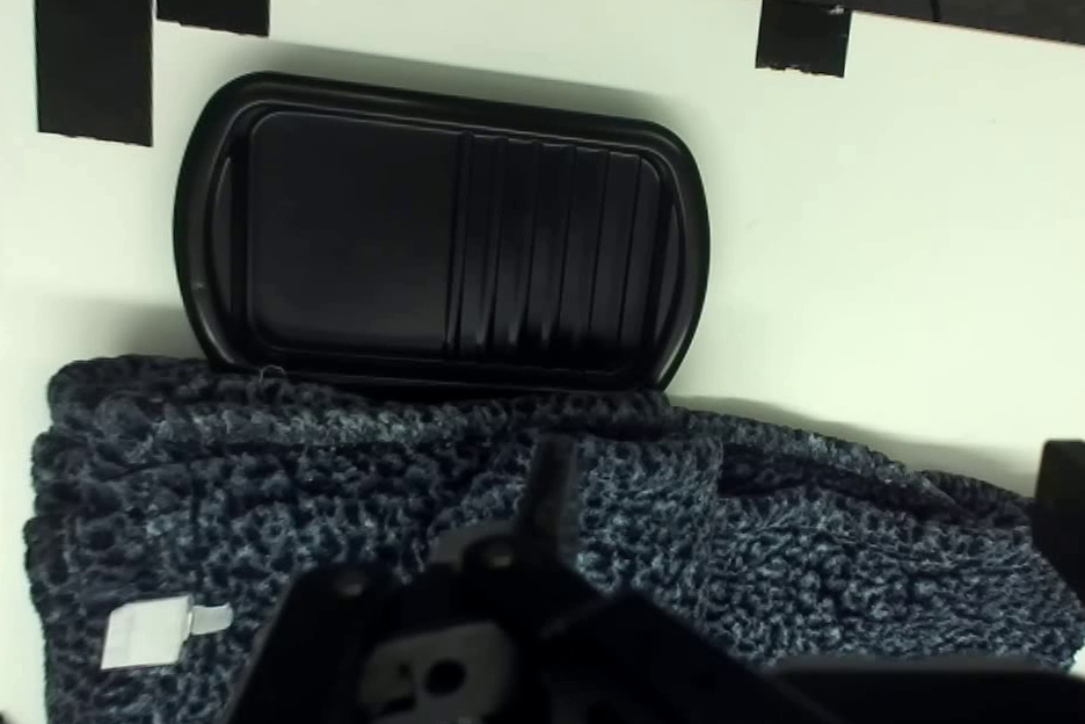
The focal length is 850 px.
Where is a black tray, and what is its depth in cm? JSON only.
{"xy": [356, 241], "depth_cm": 43.8}
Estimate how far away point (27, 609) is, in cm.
46.8
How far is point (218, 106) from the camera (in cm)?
40.2
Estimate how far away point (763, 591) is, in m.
0.506
